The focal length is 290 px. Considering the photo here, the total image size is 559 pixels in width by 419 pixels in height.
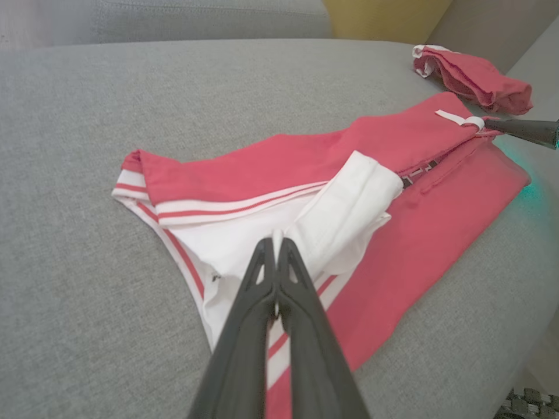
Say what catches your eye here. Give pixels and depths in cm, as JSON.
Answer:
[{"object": "garment", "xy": [427, 232], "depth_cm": 23.3}]

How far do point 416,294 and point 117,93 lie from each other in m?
0.283

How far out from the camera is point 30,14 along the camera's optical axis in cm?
92.6

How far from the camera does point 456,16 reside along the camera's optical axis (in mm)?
779

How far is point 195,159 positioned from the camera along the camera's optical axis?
214 mm

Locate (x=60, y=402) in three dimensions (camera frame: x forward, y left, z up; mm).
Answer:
(116, 97, -86)

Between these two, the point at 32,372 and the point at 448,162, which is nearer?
the point at 32,372

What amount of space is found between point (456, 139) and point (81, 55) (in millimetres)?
387

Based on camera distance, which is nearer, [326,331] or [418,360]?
[326,331]

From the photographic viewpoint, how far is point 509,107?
45.2cm

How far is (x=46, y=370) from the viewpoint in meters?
0.121

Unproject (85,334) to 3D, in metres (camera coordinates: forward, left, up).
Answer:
(0.133, 0.096, -0.062)

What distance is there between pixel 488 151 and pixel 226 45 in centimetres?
34.8

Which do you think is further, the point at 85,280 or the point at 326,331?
the point at 85,280

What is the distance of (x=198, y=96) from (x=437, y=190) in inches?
9.42

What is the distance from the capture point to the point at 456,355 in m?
0.200

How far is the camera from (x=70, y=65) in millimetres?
252

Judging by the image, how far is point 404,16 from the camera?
70.5 cm
